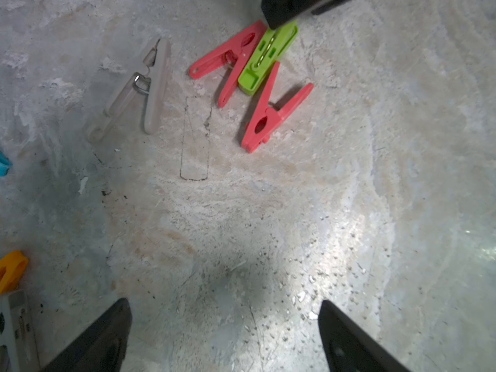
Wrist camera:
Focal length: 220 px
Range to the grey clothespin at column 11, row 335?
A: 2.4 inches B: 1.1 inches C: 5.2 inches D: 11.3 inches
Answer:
C
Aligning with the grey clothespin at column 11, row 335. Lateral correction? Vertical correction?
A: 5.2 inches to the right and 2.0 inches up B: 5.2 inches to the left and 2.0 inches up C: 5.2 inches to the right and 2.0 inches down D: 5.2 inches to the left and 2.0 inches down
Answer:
D
